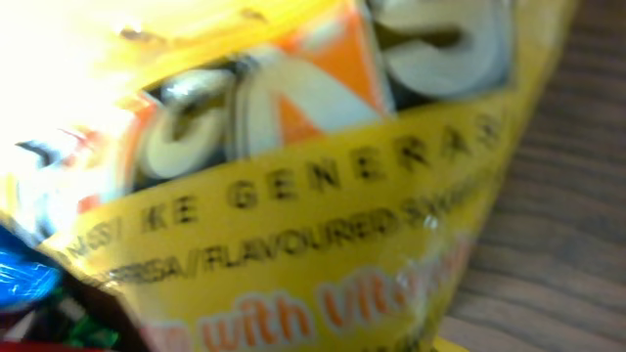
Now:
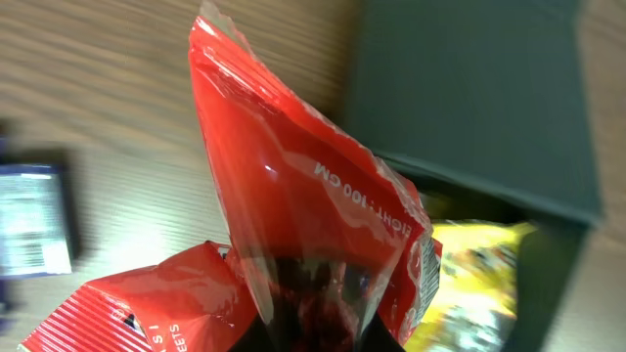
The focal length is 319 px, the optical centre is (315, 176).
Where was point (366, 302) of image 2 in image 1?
on the gripper
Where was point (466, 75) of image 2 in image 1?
out of view
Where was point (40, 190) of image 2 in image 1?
out of view
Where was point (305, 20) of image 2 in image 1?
out of view
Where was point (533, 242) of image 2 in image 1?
out of view
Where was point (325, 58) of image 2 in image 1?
out of view
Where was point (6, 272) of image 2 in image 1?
out of view
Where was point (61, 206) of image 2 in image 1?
out of view
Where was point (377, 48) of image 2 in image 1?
out of view
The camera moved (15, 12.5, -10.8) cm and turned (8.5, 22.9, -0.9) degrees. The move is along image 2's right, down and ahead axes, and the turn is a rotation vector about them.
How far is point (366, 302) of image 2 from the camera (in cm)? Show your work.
Same point in image 1: it moves with the camera, so can't triangulate
Depth by eye ≈ 7.0 cm
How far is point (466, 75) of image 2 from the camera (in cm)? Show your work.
Same point in image 1: out of view, so can't triangulate
Depth by eye ≈ 22.2 cm
